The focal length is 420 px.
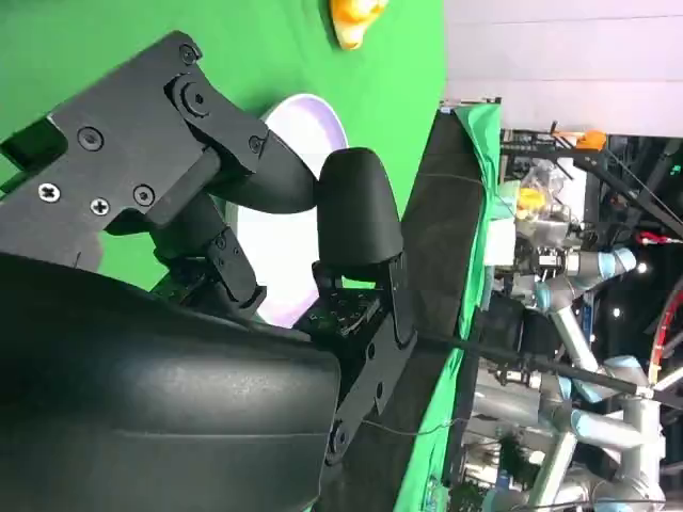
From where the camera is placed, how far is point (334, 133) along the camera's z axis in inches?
15.12

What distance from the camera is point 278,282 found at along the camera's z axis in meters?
0.361

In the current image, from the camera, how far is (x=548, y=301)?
41.84 inches
